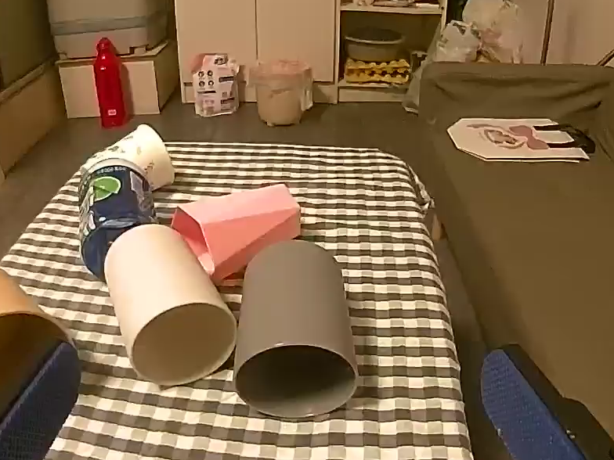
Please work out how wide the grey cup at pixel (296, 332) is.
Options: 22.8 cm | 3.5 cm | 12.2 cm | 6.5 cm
6.5 cm
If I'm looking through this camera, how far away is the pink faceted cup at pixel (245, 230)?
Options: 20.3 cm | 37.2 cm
37.2 cm
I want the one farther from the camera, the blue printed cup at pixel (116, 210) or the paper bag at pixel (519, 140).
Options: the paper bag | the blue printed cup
the paper bag
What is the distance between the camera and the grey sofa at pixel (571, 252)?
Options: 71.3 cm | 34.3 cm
71.3 cm
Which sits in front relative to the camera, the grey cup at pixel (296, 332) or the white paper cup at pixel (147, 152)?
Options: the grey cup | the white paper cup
the grey cup
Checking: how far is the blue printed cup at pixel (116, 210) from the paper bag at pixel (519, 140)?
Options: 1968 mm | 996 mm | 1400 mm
996 mm
